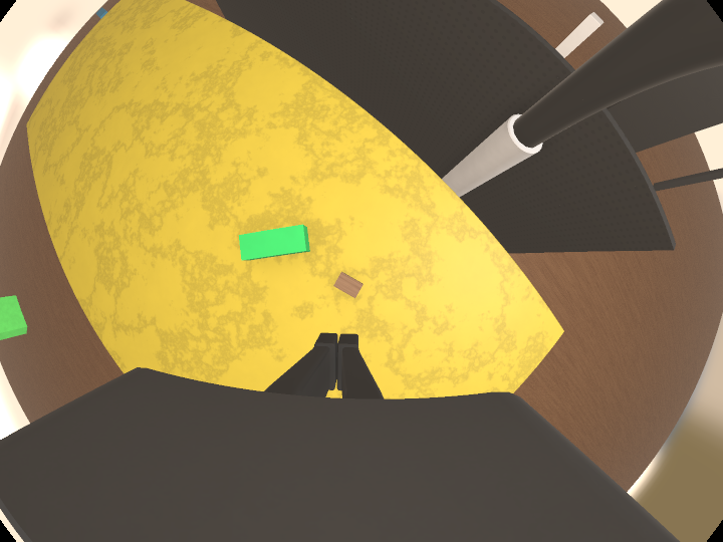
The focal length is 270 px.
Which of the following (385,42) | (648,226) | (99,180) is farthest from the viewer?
(385,42)

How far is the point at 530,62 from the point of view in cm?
32.0

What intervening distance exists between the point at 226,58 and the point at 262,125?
9.18 inches

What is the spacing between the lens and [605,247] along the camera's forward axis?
501 mm

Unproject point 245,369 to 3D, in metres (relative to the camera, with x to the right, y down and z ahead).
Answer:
(-0.216, 0.184, 0.454)

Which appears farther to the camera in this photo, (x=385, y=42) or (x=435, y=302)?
(x=385, y=42)

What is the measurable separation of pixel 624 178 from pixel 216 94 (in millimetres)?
831

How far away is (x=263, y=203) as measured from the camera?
0.443 m

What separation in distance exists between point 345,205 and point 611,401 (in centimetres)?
239.1

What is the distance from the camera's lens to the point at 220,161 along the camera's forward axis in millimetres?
436

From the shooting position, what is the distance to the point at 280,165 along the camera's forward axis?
1.445ft

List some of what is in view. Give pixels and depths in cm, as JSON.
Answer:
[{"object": "block", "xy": [348, 284], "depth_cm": 43.7}]

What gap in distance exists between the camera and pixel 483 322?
462mm

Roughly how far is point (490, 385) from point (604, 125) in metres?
0.539

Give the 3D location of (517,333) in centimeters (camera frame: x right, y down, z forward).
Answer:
(30.6, 12.3, 46.5)

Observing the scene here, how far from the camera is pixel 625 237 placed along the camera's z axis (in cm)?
41.5

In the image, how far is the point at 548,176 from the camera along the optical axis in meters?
0.524

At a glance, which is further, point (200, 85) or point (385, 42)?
point (385, 42)
